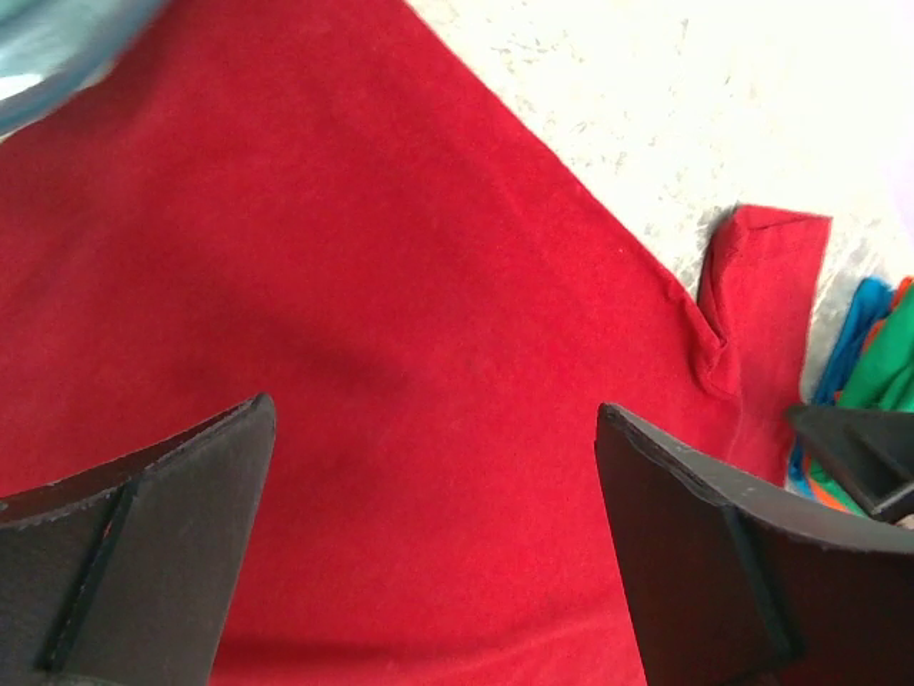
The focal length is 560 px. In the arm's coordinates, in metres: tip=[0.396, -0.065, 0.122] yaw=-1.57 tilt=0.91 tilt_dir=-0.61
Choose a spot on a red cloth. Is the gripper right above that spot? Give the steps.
Red cloth: at (293, 207)
Where the gripper would land: (292, 352)
Offset right in the picture ≈ 0.001 m
Offset up in the picture ≈ 0.059 m
Picture right, in the arm's axes = (cos(yaw), sin(yaw)) = (cos(-1.57), sin(-1.57)) = (0.001, -1.000)
Picture up, in the arm's axes = (-sin(yaw), cos(yaw)) = (1.000, 0.001)
Move = offset right · picture right + offset up · picture up = 0.001 · (0.001, -1.000) + 0.059 · (1.000, 0.001) = (0.059, -0.001) m
New position = tip + move = (0.396, -0.065) + (0.059, -0.001) = (0.455, -0.066) m
Distance to move = √(0.059² + (-0.001)²) = 0.059 m
Lined up (within 0.02 m)? 0.059 ≥ 0.02, so no
